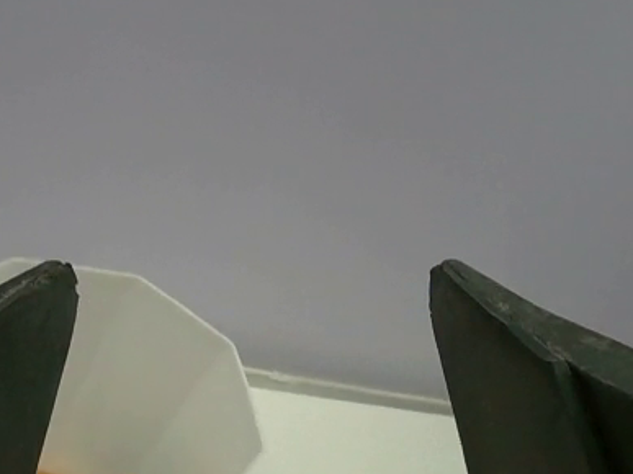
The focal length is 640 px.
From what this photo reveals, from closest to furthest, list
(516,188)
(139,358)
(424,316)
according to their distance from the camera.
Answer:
(139,358) < (516,188) < (424,316)

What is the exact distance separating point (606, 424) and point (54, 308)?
10.8 cm

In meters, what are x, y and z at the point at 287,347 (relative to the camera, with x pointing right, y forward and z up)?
(-0.040, 0.862, -0.146)

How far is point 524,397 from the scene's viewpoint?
0.325ft

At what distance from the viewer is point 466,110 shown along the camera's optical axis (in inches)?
27.69

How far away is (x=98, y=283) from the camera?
17.48 inches

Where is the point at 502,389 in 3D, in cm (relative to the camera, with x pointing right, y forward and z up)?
(3.0, 10.8, -2.5)

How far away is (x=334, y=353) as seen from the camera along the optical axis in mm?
887

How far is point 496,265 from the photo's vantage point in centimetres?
85.1

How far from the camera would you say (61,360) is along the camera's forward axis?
14.3 cm

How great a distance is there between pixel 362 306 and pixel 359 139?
0.245 meters

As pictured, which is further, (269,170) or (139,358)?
(269,170)

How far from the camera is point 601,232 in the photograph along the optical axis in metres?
0.855

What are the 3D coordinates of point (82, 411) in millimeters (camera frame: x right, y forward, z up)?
(-177, 479, -131)

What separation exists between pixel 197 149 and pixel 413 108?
0.770 feet

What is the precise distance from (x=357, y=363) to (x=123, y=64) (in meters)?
0.520

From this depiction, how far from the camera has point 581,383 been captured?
83 mm

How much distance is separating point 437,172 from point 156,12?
36.0 cm

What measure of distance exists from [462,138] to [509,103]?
62 millimetres

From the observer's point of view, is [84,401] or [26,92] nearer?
[84,401]

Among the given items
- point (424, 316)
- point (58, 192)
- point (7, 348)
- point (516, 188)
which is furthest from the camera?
point (424, 316)

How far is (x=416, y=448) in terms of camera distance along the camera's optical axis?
87.5 cm

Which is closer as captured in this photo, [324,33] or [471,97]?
[324,33]
